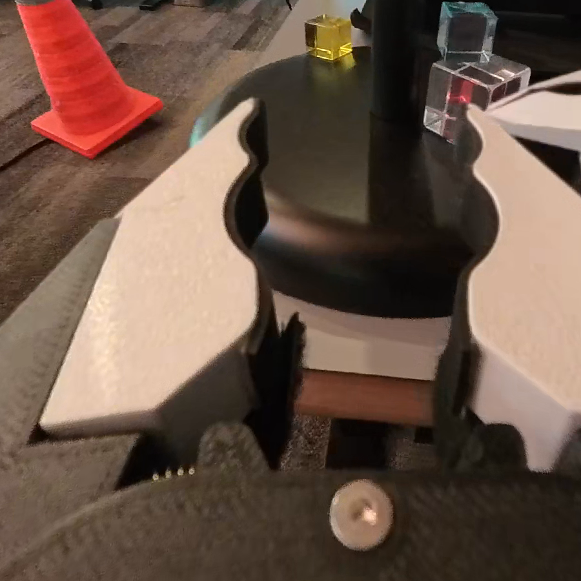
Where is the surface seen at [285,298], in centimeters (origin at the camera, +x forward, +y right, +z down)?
(24.1, 0.0, 0.0)

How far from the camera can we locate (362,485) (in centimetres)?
5.8

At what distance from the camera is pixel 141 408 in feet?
0.235

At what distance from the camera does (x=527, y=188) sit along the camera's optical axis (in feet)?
0.305

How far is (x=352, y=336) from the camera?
0.738ft

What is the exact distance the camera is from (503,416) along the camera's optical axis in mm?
73

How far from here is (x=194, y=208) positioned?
97 millimetres

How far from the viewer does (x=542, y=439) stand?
0.224ft

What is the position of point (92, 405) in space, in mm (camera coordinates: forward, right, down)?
(73, -23, 12)

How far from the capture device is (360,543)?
57mm

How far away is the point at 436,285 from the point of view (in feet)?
0.721

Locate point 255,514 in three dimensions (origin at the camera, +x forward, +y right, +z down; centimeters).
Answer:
(5.8, -0.2, 2.0)
